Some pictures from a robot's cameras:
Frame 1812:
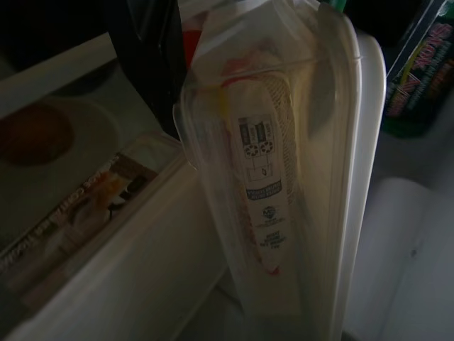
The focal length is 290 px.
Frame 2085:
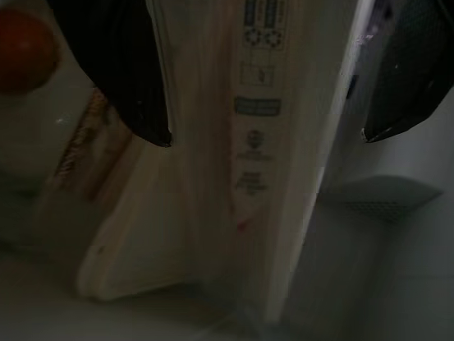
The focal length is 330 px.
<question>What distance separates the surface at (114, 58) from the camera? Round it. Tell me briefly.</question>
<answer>Maybe 7 centimeters.</answer>
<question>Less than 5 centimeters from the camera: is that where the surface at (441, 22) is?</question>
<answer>nope</answer>
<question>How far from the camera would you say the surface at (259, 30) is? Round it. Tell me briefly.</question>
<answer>The depth is 10 centimeters.</answer>
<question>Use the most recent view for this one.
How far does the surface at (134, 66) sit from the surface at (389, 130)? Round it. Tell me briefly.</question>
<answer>My estimate is 7 centimeters.</answer>
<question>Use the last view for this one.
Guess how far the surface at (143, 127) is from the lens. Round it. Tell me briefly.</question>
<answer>The depth is 9 centimeters.</answer>
